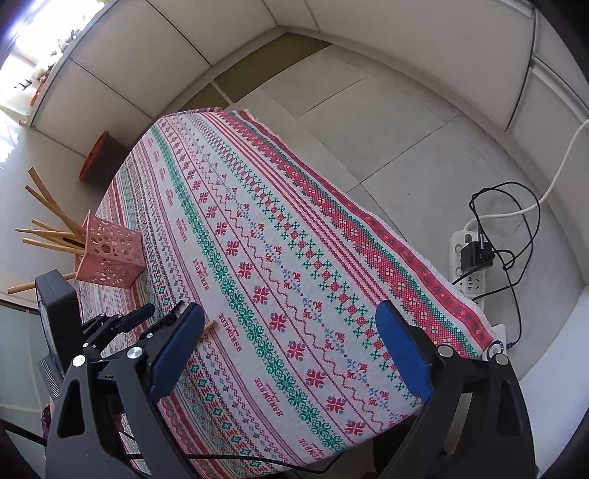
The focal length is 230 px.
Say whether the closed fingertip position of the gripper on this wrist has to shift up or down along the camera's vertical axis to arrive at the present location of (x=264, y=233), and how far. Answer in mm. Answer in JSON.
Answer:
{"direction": "up", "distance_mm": 46}

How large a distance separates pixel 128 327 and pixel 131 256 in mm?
106

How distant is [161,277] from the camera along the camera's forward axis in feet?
0.832

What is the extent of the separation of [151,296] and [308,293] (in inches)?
8.59

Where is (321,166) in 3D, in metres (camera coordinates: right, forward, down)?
(0.071, 0.509, -0.181)

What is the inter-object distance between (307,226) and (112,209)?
45.6cm

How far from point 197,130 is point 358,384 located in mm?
398

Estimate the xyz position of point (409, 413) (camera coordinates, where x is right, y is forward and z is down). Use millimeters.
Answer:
(91, 119, 129)

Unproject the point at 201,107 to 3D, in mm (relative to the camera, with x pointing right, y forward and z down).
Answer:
(-403, 840, -615)

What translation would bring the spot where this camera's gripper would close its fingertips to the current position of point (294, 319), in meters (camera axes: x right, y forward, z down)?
(0.002, 0.046, 0.024)

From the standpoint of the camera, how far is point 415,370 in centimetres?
6.5

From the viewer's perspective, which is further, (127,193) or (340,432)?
(127,193)

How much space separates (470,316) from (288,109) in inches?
26.95

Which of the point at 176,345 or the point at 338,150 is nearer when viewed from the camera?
the point at 176,345

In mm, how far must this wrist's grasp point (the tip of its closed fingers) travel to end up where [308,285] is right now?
50

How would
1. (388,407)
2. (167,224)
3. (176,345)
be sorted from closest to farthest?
1. (176,345)
2. (388,407)
3. (167,224)

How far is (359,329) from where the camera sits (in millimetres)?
152

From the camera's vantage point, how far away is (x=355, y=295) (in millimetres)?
159

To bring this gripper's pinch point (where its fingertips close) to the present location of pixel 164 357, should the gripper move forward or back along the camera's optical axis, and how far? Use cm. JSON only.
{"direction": "back", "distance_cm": 6.3}

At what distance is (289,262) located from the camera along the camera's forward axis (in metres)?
0.190

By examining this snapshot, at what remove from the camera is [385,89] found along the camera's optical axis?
49.6 centimetres

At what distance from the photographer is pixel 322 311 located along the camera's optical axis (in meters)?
0.167

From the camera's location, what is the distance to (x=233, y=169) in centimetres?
24.8

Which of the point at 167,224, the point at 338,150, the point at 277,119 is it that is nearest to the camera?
the point at 167,224

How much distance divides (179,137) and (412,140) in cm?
49.5

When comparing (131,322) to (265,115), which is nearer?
(131,322)

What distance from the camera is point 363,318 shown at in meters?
0.153
